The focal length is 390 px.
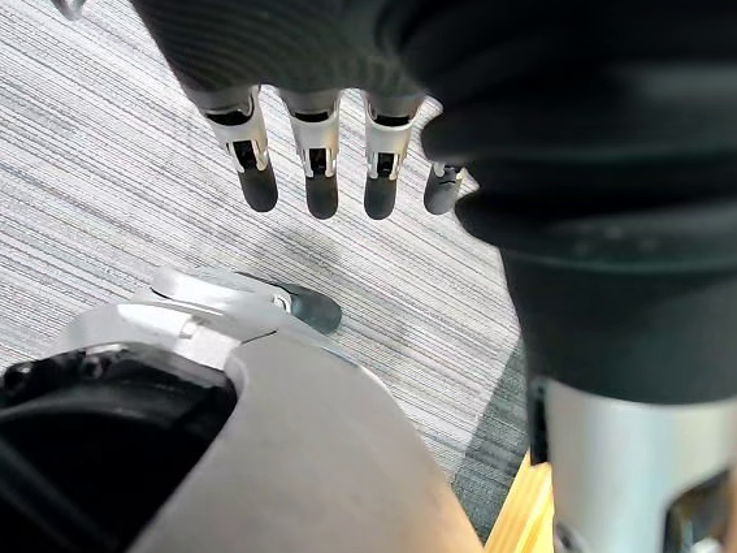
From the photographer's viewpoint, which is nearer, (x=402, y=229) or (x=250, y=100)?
(x=250, y=100)

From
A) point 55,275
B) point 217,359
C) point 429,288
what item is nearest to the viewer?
point 217,359

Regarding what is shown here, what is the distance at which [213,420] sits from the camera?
93mm

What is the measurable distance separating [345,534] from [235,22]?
0.316ft

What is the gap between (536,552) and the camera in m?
0.48

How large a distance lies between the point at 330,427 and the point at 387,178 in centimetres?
12.1

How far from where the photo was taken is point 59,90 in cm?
51.2

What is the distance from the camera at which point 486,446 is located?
68.7 centimetres

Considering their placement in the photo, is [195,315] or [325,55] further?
[195,315]

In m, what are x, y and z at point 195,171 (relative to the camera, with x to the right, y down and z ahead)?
(-0.247, -0.151, 0.559)

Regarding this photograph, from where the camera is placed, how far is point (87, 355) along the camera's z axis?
0.11 metres

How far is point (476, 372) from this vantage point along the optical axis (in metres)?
0.68

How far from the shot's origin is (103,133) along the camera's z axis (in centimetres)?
52.7

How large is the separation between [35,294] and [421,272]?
0.54 m

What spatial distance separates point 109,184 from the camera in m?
0.53

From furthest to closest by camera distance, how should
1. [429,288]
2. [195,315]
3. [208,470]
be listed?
1. [429,288]
2. [195,315]
3. [208,470]

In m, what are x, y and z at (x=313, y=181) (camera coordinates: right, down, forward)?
(-0.027, -0.047, 0.193)

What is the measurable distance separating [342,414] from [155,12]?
10.0 centimetres

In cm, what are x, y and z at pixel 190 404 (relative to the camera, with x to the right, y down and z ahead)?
(-4.3, 3.1, 9.4)

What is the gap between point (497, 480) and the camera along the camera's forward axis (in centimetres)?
69.4

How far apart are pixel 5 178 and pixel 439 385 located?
0.68 m

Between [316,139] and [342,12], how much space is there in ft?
0.32
